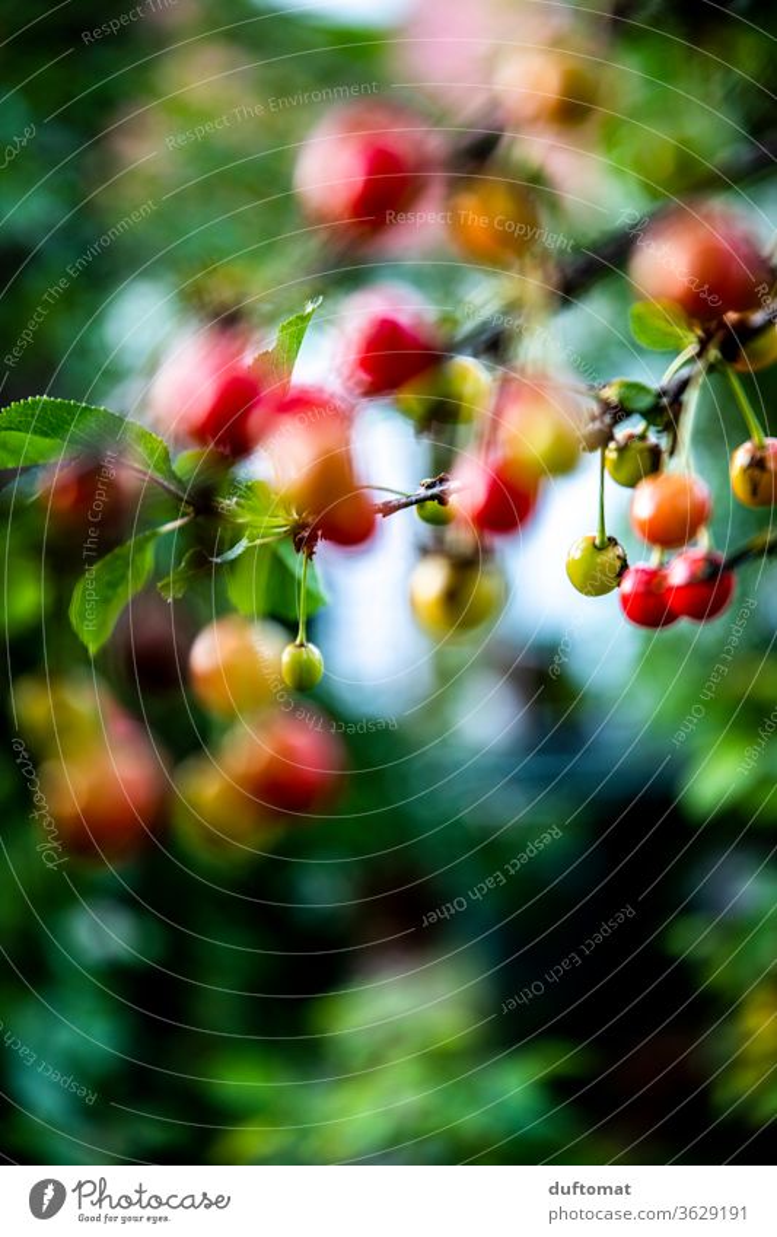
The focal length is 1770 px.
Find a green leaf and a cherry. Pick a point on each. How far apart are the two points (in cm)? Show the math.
Green leaf: pixel (110, 589), depth ≈ 27.0 cm
Cherry: pixel (319, 465), depth ≈ 25.7 cm
Offset in the image plane ≈ 3.7 cm
Depth offset = 27.0 - 25.7 = 1.3 cm
Total distance = sqrt(offset in the image plane^2 + depth offset^2) = sqrt(3.7^2 + 1.3^2) = 3.9 cm
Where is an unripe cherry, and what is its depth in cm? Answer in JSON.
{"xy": [700, 262], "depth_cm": 26.5}
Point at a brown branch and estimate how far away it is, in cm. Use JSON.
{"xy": [420, 496], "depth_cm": 25.3}
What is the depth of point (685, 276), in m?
0.264
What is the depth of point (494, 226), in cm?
31.0
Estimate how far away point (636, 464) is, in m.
0.250
